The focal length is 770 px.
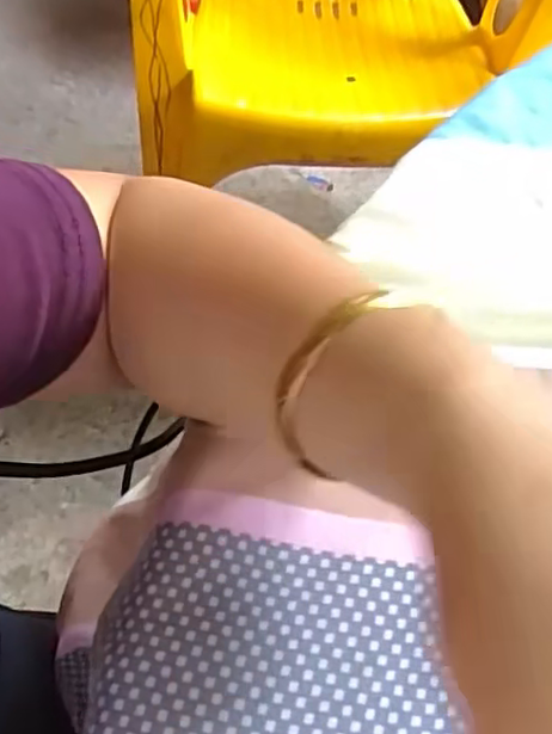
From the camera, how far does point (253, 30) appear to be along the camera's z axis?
46.10 inches

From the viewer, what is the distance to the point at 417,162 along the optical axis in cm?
36.8

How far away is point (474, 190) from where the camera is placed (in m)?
0.359

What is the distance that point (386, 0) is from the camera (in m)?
1.237

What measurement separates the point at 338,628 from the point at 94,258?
0.141 m

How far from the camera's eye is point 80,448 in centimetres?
116.0

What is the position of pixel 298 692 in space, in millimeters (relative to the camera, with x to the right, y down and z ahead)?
(6, 95, 227)

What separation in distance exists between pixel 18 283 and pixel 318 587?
13.2cm

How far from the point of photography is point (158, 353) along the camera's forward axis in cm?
25.3

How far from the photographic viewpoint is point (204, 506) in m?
0.258

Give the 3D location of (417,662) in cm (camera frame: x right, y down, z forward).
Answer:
(4.2, 8.9, 23.4)

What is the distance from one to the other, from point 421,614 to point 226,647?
6.1 cm

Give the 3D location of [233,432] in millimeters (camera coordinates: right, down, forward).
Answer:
(-16, 24, 277)

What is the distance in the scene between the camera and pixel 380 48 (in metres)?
1.136

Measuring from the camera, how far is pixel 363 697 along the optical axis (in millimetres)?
228
